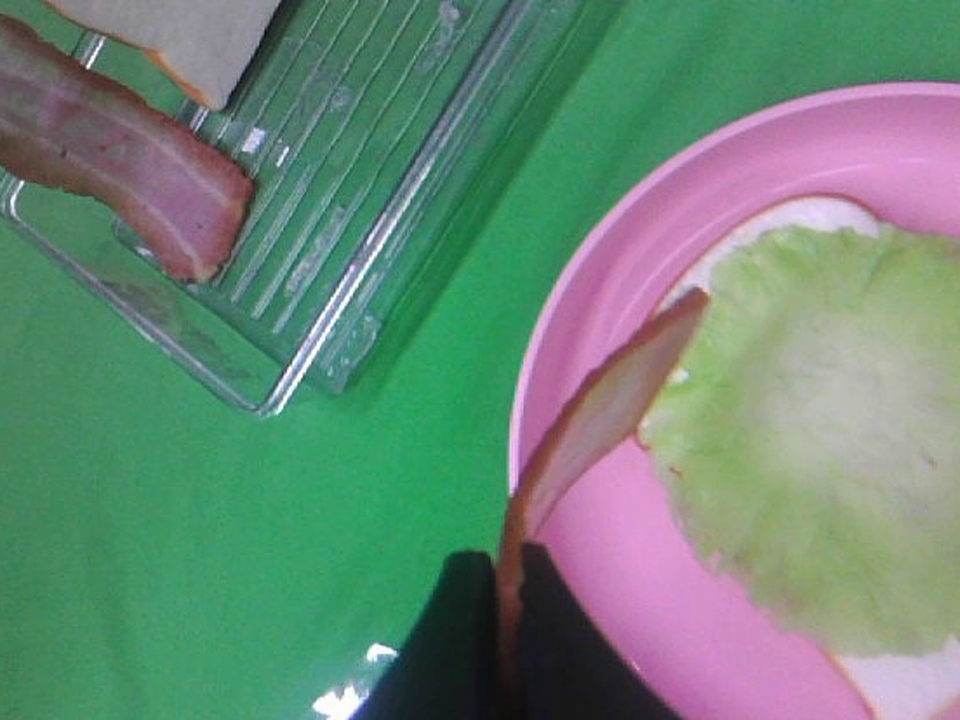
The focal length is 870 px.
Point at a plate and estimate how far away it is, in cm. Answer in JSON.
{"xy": [940, 157], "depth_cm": 25.3}
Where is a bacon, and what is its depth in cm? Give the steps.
Location: (42, 117)
Opposite edges: (46, 185), (113, 81)
Size in the image = √((113 − 46)² + (185 − 81)²) = 124 px
True size ≈ 4.3 cm
Distance from the camera = focal length × true size / size in the image = 870 × 4.3 / 124 = 30.2 cm
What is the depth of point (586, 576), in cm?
27.3
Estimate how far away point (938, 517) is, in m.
0.234
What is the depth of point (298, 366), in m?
0.275
